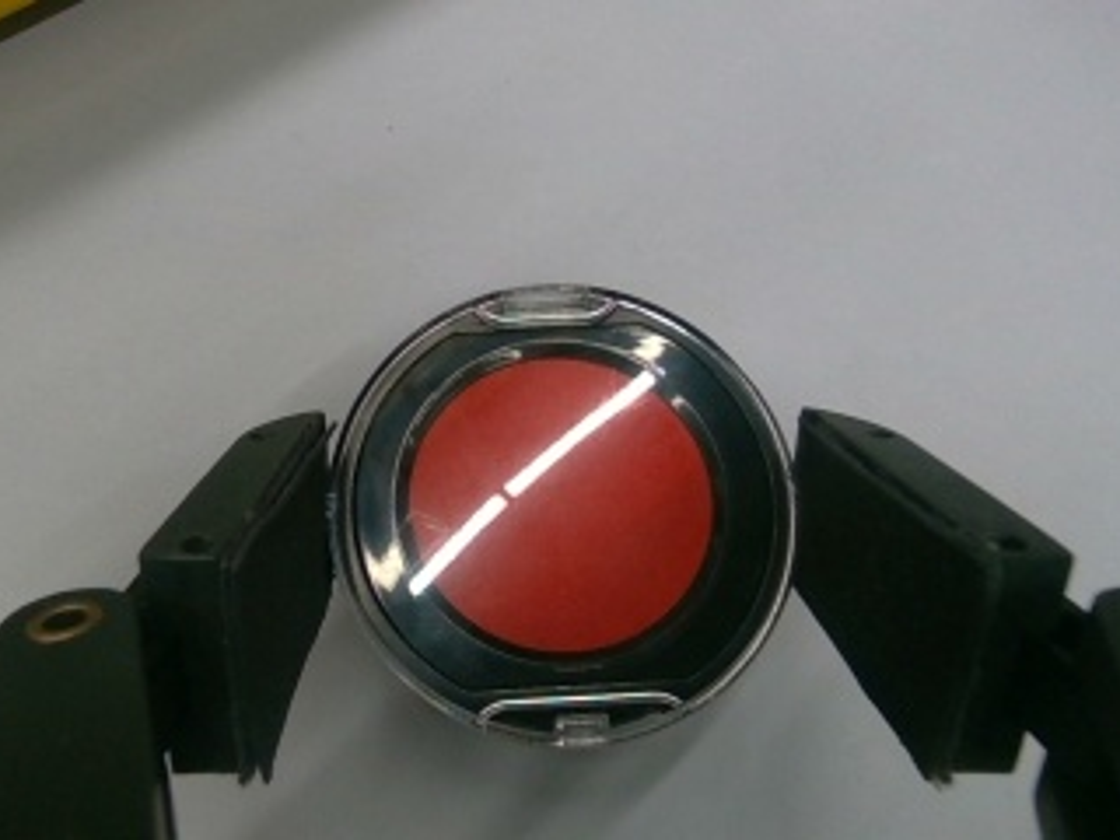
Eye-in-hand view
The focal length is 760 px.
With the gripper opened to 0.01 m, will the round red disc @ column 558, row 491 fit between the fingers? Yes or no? No.
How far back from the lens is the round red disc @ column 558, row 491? 8.6 cm.
